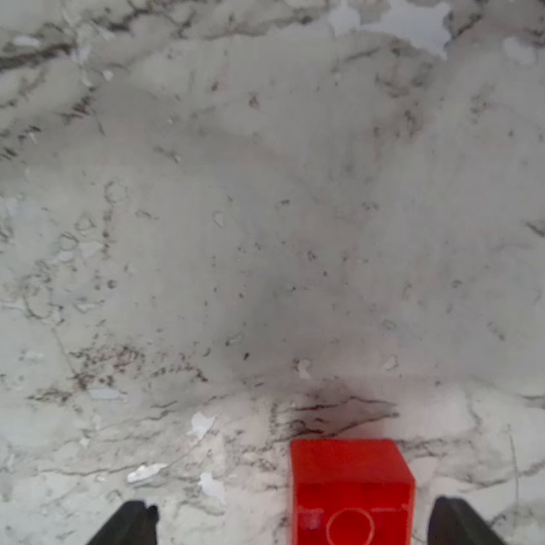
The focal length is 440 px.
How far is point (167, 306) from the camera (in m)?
0.125
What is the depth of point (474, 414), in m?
0.137
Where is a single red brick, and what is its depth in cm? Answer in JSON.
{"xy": [349, 543], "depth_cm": 11.7}
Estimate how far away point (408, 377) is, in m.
0.133
